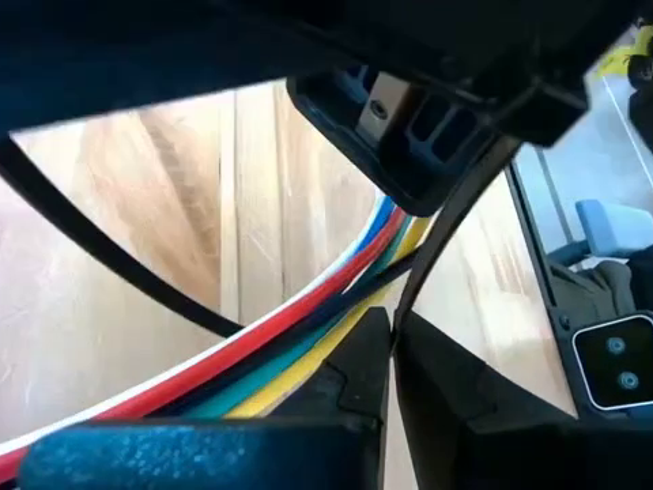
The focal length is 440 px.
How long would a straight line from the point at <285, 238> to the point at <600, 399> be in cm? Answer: ~18.5 centimetres.
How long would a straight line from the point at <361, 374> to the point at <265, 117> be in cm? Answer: ~14.9 centimetres.
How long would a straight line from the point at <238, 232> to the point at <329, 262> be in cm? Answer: ~4.0 centimetres.
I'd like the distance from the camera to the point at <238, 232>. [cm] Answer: ~16.4 centimetres.
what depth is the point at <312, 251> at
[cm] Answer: ~17.9 centimetres.
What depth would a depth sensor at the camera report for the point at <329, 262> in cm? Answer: ~18.1 centimetres.
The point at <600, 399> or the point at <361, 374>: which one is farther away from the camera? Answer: The point at <600, 399>.
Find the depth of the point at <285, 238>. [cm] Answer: ~17.4 centimetres.
